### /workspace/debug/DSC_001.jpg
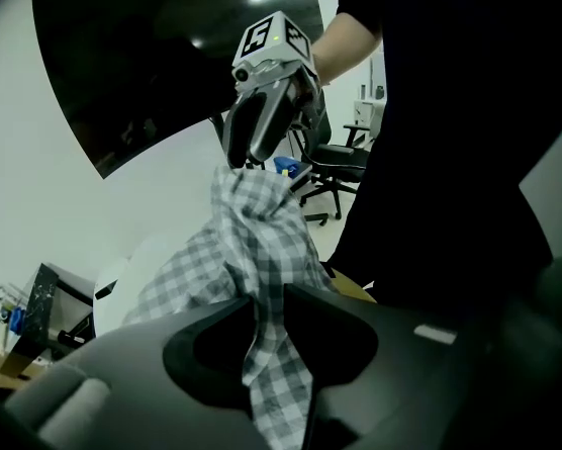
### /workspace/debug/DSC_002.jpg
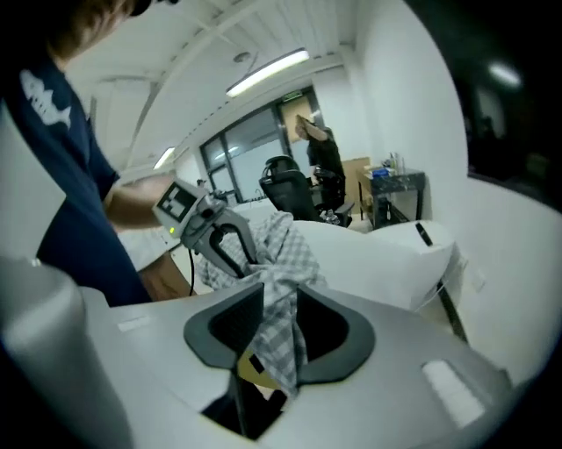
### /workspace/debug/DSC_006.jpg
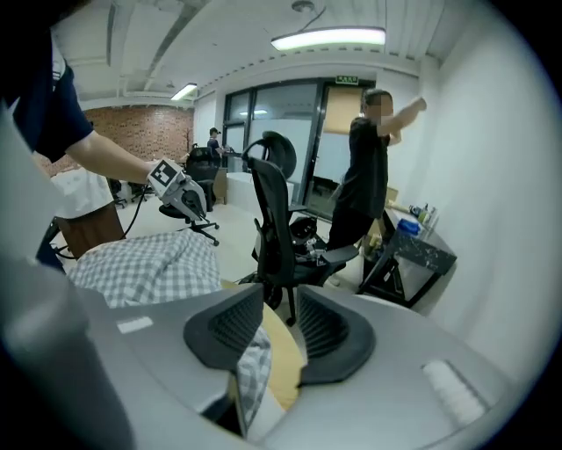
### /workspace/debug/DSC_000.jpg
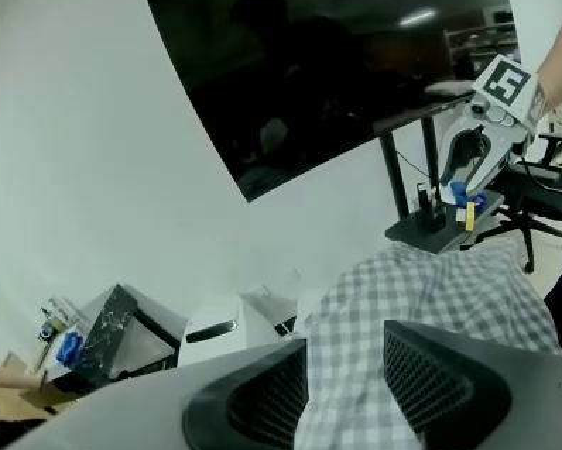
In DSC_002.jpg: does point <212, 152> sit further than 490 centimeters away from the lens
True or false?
false
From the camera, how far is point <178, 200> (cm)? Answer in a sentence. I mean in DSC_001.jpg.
The camera is 84.1 centimeters from point <178, 200>.
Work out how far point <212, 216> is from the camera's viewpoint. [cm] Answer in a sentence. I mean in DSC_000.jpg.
I'd say 95.2 centimeters.
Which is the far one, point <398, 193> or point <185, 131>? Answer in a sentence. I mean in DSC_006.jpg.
It's point <185, 131>.
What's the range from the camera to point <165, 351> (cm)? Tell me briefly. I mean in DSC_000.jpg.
118.2 centimeters.
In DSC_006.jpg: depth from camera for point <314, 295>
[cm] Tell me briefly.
Roughly 8.7 centimeters from the viewpoint.
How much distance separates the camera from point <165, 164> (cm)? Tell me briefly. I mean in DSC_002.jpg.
335.5 centimeters from the camera.
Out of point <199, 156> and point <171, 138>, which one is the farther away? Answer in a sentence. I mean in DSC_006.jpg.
Point <171, 138> is the farther one.
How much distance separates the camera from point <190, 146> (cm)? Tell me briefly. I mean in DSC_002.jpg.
Roughly 310.1 centimeters.
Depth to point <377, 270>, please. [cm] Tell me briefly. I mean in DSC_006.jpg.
Estimated at 75.2 centimeters.
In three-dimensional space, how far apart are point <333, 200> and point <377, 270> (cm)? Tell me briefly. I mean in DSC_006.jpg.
approx 201.2 centimeters
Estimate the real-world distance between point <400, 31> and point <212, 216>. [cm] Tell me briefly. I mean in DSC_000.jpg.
Roughly 92.8 centimeters.
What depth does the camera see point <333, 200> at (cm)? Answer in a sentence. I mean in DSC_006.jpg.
I'd estimate 257.5 centimeters.
